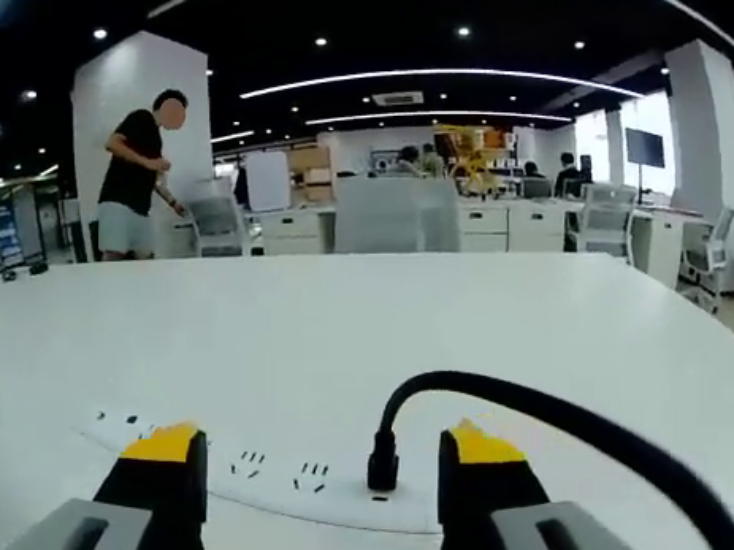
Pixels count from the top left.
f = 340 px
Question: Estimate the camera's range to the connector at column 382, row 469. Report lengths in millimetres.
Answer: approx. 152mm

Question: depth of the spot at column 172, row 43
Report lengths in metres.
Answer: approx. 2.104m

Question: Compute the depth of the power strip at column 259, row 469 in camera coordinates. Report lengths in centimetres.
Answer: approx. 17.4cm

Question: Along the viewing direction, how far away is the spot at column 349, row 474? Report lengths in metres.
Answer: approx. 0.175m

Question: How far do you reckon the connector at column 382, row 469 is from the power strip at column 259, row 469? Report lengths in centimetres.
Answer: approx. 8.0cm

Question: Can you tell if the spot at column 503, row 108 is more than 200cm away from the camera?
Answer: yes

